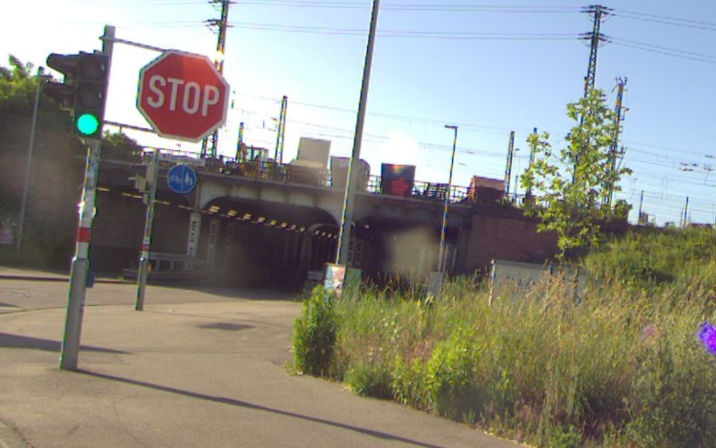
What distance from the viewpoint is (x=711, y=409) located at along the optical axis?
5789 mm

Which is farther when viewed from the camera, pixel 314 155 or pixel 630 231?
pixel 314 155

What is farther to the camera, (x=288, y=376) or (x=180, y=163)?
(x=180, y=163)

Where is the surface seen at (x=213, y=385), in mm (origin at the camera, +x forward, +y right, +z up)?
(9441, -1419, -1587)

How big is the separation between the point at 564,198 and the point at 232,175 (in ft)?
106

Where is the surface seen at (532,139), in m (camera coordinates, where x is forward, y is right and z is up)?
(18.65, 3.72, 1.72)

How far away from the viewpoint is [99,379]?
9.25 metres

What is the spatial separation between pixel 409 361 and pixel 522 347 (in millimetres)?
1200

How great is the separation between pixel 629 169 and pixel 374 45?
6.68m

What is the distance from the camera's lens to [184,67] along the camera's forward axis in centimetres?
986

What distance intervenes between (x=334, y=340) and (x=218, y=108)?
282 centimetres

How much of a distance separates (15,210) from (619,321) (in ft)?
147

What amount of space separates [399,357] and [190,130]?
10.4 feet

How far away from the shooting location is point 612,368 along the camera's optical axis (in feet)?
25.9

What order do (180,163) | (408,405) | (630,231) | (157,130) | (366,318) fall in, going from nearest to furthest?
(408,405) → (157,130) → (366,318) → (180,163) → (630,231)

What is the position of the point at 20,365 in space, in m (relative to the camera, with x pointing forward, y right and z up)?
(9.97, -3.41, -1.42)

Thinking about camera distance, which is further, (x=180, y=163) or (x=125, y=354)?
(x=180, y=163)

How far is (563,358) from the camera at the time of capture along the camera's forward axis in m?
7.95

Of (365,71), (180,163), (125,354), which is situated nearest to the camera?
(125,354)

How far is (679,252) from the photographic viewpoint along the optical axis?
137ft

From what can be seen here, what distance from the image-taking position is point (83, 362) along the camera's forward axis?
34.0 ft

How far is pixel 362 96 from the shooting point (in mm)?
15768

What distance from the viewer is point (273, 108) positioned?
32.7 feet
